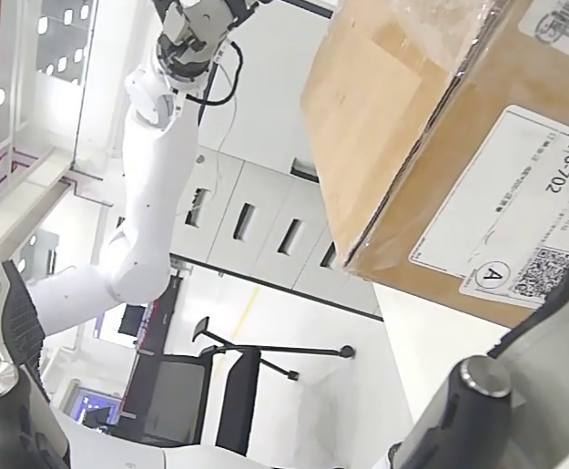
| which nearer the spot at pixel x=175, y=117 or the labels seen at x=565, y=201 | labels seen at x=565, y=201 |
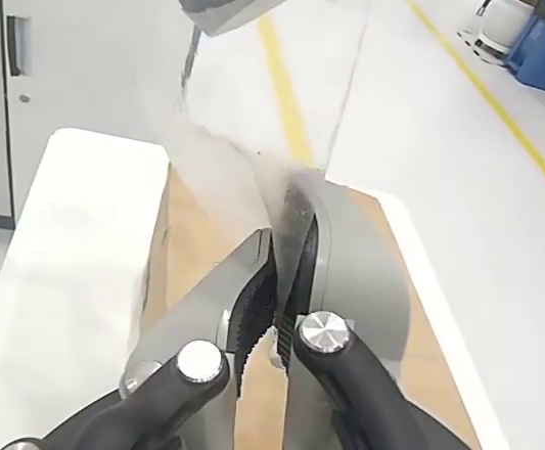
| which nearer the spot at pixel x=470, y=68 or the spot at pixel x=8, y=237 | spot at pixel x=8, y=237 |
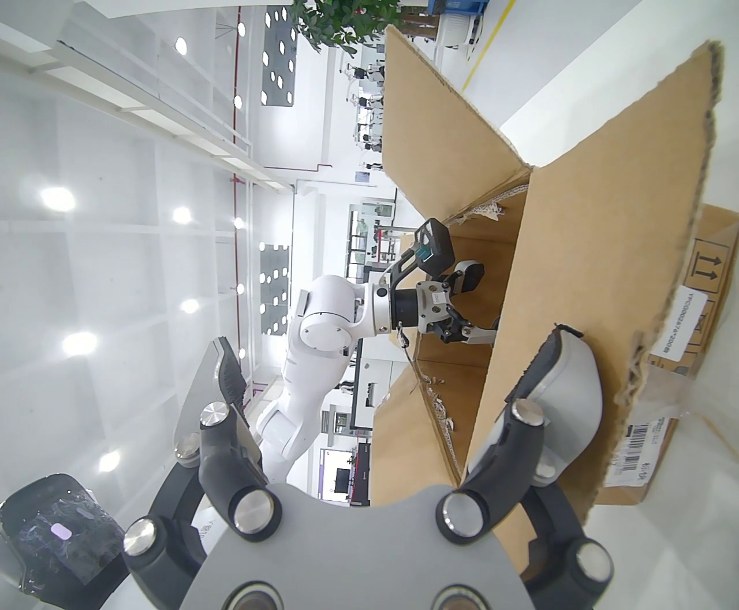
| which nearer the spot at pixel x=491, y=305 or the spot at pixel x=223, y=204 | spot at pixel x=491, y=305 |
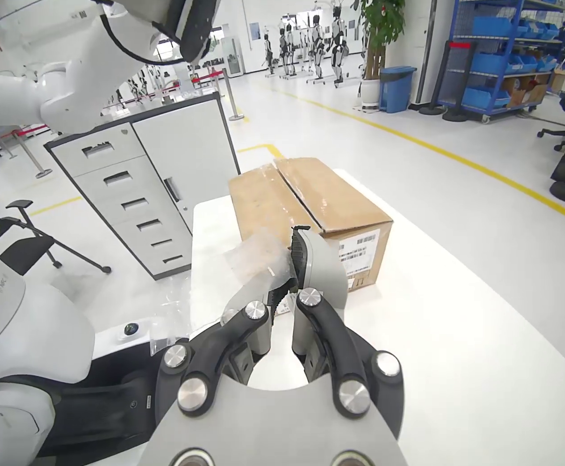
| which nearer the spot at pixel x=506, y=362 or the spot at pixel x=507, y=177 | spot at pixel x=506, y=362 |
